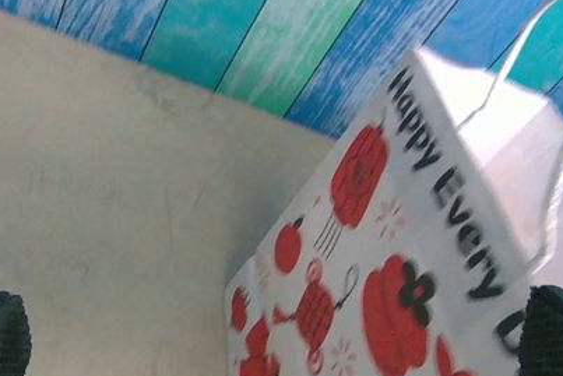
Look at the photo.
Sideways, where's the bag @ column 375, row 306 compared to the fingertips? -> 4.9 cm right
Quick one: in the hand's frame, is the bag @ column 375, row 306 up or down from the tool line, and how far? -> 12.2 cm down
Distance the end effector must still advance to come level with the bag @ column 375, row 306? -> approximately 12.4 cm
